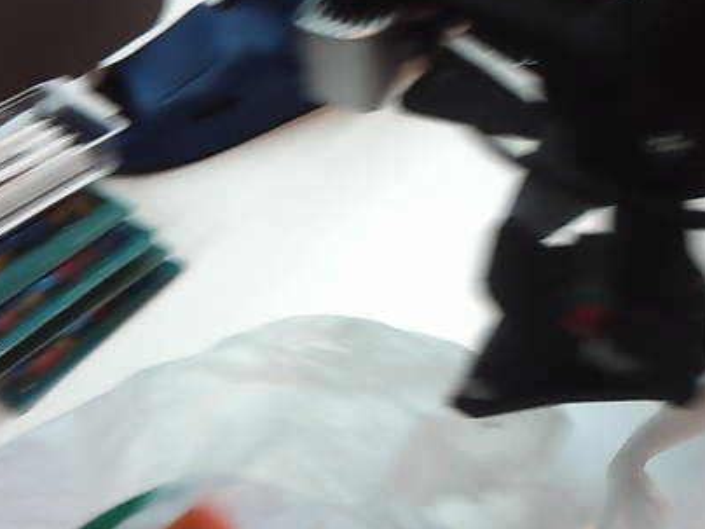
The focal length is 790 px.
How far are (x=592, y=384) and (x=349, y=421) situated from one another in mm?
205

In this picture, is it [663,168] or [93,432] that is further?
[93,432]

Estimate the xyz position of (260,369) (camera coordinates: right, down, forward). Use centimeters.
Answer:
(-4.9, 5.6, 42.6)

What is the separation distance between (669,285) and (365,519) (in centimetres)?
22.1

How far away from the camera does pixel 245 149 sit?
1.956 ft

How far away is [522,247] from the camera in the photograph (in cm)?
18.3

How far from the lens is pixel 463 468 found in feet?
1.208

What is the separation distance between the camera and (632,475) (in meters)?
0.346

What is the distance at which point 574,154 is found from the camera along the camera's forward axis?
207mm

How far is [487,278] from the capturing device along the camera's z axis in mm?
179

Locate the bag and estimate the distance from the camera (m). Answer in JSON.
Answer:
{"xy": [346, 467], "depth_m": 0.372}

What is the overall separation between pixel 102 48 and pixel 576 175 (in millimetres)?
567

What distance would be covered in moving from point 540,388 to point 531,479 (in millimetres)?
161

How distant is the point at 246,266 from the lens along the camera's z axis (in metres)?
0.500

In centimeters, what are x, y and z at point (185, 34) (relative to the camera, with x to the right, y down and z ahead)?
(-12.4, -17.2, 59.9)

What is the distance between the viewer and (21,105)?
0.524 meters

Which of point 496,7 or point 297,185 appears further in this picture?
point 297,185

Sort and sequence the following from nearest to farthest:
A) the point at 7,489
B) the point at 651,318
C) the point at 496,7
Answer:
the point at 651,318 → the point at 496,7 → the point at 7,489
